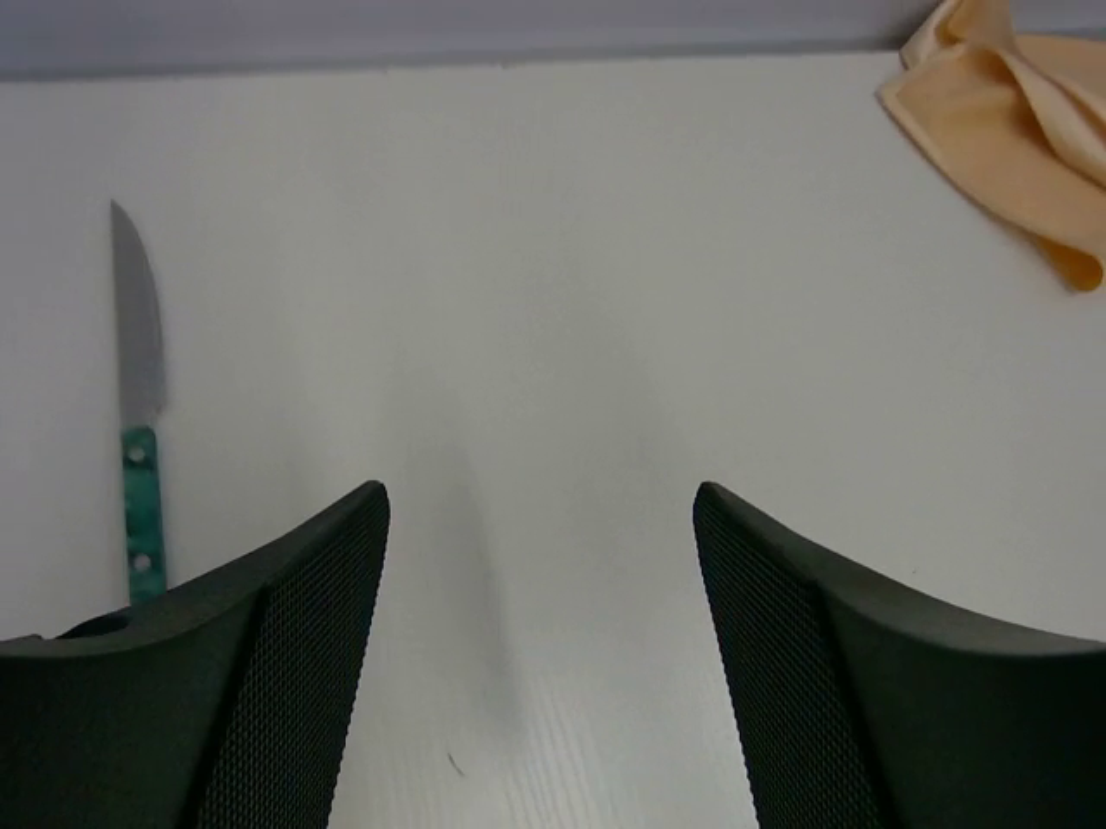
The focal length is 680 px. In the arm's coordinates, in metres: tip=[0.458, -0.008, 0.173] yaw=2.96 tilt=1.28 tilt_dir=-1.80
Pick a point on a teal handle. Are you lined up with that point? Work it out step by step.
Teal handle: at (140, 441)
Where the gripper would land, going straight down: (484, 600)
Gap right in the image ≈ -0.148 m
Gap up in the image ≈ 0.062 m
Image right, in the arm's axes = (cos(yaw), sin(yaw)) = (cos(2.96), sin(2.96)) = (-0.984, 0.181)
Image up, in the arm's axes = (-sin(yaw), cos(yaw)) = (-0.181, -0.984)
Move = gap right · image right + gap up · image up = -0.148 · (-0.984, 0.181) + 0.062 · (-0.181, -0.984) = (0.134, -0.088) m
Target = tip + move = (0.458, -0.008) + (0.134, -0.088) = (0.592, -0.096) m
Distance to move = √(0.134² + (-0.088)²) = 0.160 m
Lined up (within 0.02 m)? 0.160 ≥ 0.02, so no
